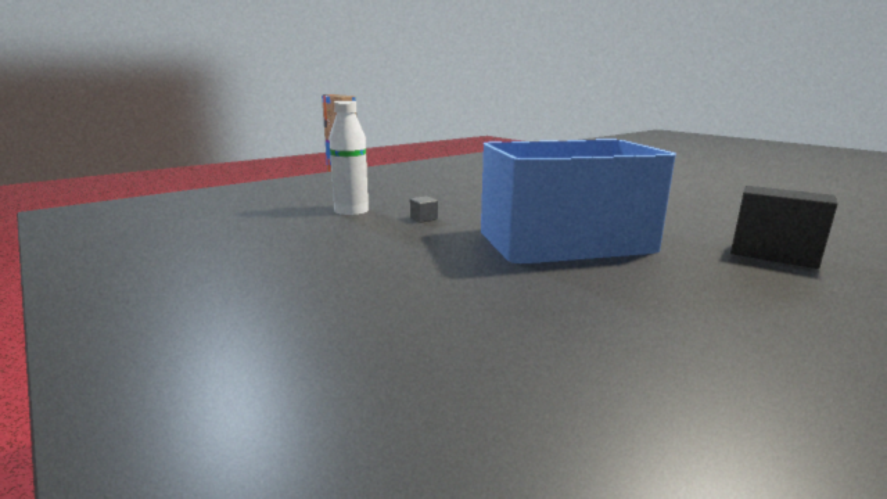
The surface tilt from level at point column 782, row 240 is 90°.
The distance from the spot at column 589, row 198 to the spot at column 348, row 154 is 343 millimetres.
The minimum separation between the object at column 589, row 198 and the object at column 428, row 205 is 75 millimetres.
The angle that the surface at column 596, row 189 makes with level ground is 90°.
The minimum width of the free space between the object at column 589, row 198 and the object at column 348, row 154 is 188 millimetres.
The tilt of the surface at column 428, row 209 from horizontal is 89°.
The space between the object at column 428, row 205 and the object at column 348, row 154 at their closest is 75 millimetres.
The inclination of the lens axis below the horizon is 20°.
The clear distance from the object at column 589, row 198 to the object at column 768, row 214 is 78 millimetres.
